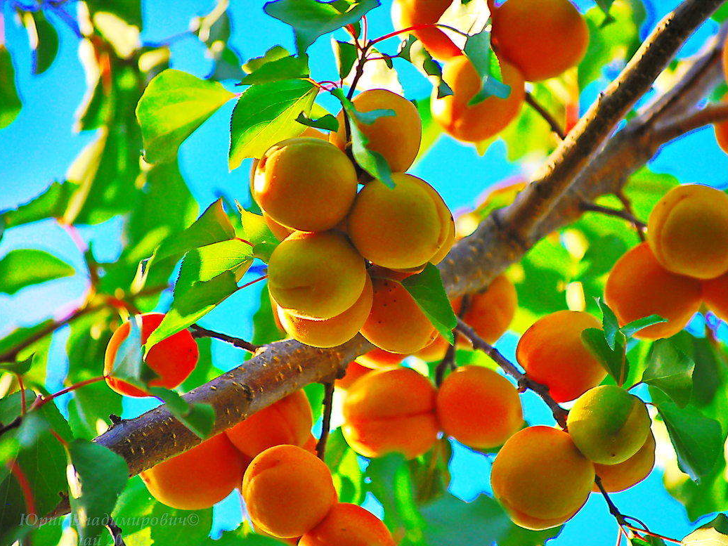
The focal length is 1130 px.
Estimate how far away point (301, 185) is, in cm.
43.5
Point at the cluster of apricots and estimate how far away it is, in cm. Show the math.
Pixel: (352, 233)
Endpoints: (352, 336), (355, 97)
Span in pixels = √((355 − 352)² + (336 − 97)²) = 239 px
True span ≈ 9.5 cm
Depth = focal length × true span / span in pixels = 1130 × 9.5 / 239 = 44.9 cm
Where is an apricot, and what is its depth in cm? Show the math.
Pixel: (541, 478)
Endpoints: (534, 426), (547, 528)
Span in pixels = √((547 − 534)² + (528 − 426)²) = 103 px
True span ≈ 4.6 cm
Depth = focal length × true span / span in pixels = 1130 × 4.6 / 103 = 50.5 cm
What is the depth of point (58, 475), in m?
0.492
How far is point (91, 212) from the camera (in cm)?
75.3
